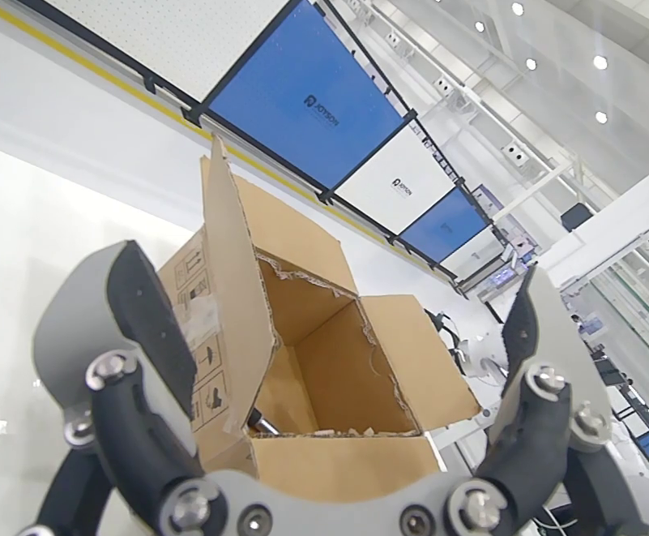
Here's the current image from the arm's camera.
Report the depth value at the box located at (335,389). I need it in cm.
That's 61.1 centimeters.
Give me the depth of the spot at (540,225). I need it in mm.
Maybe 7753 millimeters.
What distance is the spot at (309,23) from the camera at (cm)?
Around 230.3 centimeters.
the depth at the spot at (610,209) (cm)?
662.8 centimeters, roughly.
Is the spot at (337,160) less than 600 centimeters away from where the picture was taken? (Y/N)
Y
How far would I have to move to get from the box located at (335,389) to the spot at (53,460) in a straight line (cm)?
It comes to 37.7 centimeters.
